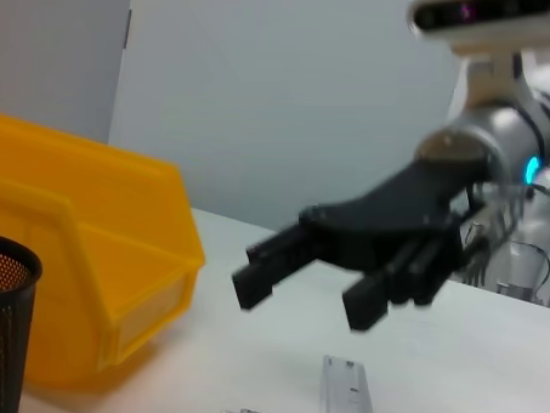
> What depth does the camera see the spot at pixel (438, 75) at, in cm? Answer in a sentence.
Relative to the camera, the spot at pixel (438, 75) sits at a depth of 89 centimetres.
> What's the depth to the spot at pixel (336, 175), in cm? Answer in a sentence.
From the viewpoint of this photo, the spot at pixel (336, 175) is 91 centimetres away.
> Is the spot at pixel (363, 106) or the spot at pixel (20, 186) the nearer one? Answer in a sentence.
Of the spot at pixel (20, 186) and the spot at pixel (363, 106), the one nearer the lens is the spot at pixel (20, 186).
